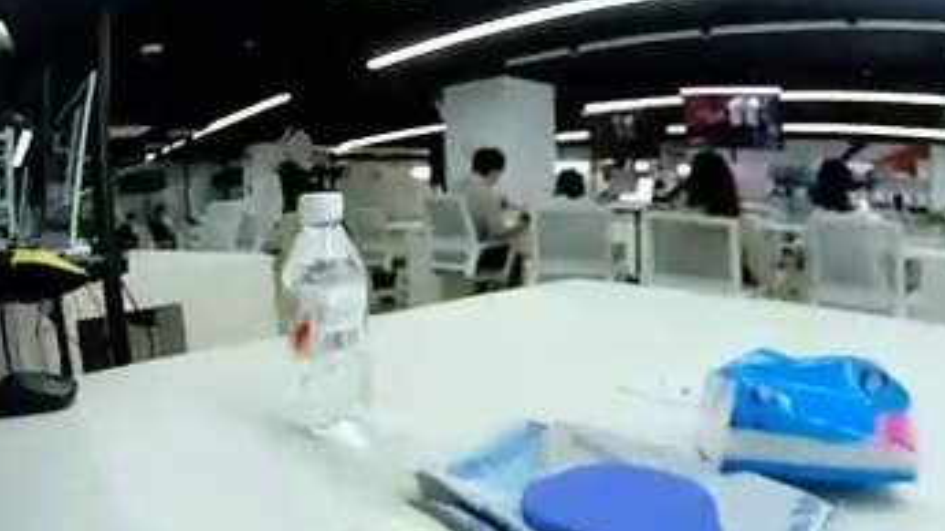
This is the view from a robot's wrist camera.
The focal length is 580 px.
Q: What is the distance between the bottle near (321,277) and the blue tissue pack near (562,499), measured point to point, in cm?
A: Looks like 22.4 centimetres.
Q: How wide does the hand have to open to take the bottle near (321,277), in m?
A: Somewhere near 0.057 metres.
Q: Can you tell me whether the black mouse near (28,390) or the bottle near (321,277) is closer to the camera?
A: The bottle is in front.
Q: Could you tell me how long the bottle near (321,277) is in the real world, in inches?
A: I'd guess 6.8 inches.
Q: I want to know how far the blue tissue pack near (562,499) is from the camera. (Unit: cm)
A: Roughly 28.6 centimetres from the viewpoint.
